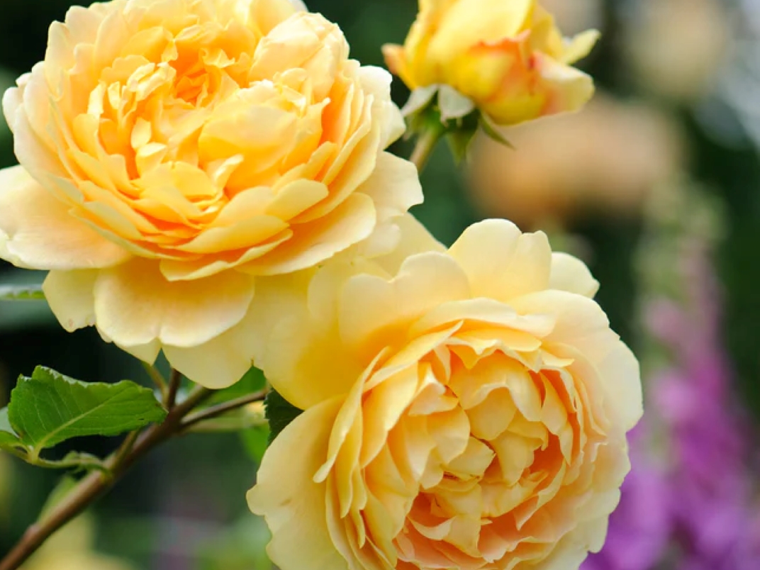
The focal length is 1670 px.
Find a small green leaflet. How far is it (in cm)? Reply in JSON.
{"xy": [64, 413], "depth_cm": 36.8}
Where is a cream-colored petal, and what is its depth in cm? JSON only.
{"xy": [299, 498], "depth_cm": 35.7}
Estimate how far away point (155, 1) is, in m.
0.37
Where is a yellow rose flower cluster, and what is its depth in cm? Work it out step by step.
Position in the image: (334, 274)
Edge pixels: (100, 8), (580, 560)
Apparent size = √((580 − 100)² + (560 − 8)²) = 732 px
Physical size ≈ 15.6 cm
Distance from the camera = focal length × physical size / apparent size = 1670 × 15.6 / 732 = 35.6 cm
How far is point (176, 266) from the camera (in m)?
0.35
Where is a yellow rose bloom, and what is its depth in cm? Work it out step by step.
Position in the image: (194, 166)
Edge pixels: (3, 259), (385, 71)
Apparent size = √((385 − 3)² + (259 − 71)²) = 426 px
Physical size ≈ 9.1 cm
Distance from the camera = focal length × physical size / apparent size = 1670 × 9.1 / 426 = 35.7 cm
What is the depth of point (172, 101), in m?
0.37
